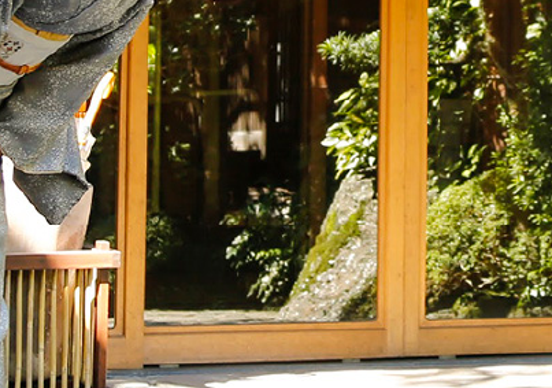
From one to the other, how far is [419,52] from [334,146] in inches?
21.3

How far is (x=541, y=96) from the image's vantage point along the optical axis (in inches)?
244

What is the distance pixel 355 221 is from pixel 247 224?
489 mm

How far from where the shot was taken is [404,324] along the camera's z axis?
5.91 meters

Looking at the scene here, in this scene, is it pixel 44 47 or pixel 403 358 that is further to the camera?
pixel 403 358

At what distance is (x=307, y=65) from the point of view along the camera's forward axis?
5.78 meters

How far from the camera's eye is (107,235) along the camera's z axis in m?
5.42

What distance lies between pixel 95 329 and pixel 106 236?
870 millimetres

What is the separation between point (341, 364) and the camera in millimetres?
5792

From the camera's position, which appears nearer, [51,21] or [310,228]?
[51,21]

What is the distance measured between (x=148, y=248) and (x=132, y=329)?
320 millimetres

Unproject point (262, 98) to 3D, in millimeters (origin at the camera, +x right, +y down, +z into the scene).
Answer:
(-55, -386, 5709)

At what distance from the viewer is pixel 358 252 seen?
585 cm

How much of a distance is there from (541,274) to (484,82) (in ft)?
2.85

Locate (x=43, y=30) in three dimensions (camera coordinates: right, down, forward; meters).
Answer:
(-0.42, -0.30, 2.58)

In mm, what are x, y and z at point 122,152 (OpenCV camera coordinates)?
(-593, -158, 5464)

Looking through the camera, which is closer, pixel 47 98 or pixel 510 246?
pixel 47 98

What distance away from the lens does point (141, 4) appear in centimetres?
273

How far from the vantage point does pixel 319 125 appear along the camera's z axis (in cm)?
580

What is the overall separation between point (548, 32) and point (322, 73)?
3.59 ft

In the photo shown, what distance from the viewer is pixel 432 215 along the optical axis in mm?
5977
